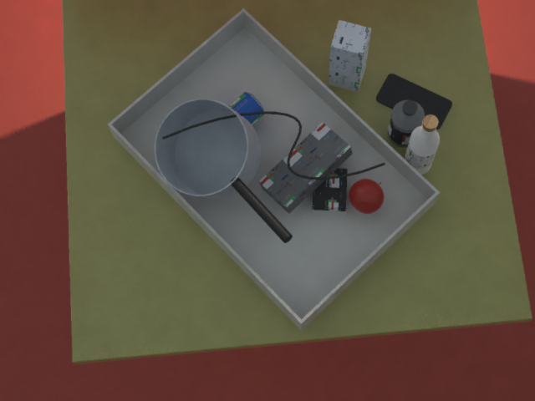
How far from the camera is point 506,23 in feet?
10.00

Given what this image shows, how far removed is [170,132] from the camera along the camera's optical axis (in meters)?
2.12

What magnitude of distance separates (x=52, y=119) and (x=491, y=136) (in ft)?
4.56

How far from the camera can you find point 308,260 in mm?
2125

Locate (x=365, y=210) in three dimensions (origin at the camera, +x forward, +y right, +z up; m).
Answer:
(2.105, 0.206, -0.022)

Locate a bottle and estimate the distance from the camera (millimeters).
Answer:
[405, 122], 2094 millimeters

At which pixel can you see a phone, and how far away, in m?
(410, 90), 2.231 m

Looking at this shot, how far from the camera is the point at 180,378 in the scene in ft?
9.02

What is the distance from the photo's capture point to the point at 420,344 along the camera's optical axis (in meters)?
2.76

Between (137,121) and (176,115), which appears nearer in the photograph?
(176,115)

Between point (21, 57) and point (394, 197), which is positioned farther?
point (21, 57)

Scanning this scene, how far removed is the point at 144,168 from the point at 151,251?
0.618 ft

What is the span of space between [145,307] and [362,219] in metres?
0.50

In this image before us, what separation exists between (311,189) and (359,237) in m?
0.15

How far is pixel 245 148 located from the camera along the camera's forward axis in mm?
2128

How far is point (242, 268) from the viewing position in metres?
2.11

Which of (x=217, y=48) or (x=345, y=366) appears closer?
(x=217, y=48)

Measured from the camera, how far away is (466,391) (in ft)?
8.90

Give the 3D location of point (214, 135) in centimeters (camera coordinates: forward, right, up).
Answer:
(214.6, -11.3, 13.9)
